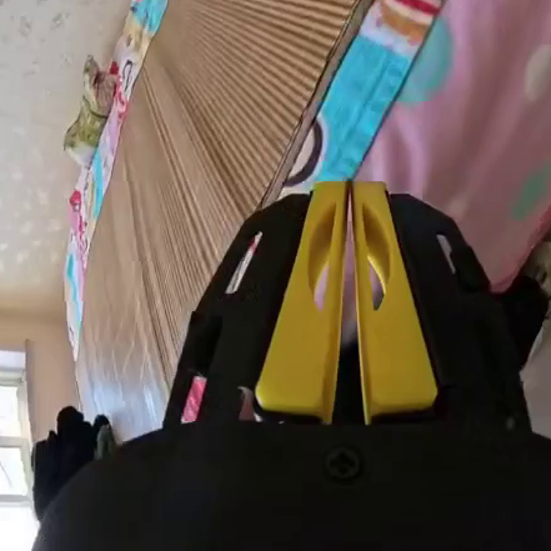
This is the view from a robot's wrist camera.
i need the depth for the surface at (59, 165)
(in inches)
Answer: The depth is 56.3 in.
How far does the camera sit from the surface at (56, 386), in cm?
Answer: Depth: 175.2 cm.
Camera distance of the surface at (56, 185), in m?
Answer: It's about 1.494 m away.
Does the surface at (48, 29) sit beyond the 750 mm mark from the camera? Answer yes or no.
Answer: yes
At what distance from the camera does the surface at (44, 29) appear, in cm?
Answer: Close to 99.8 cm.
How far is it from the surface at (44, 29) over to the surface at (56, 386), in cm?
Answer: That's roughly 171.8 cm.
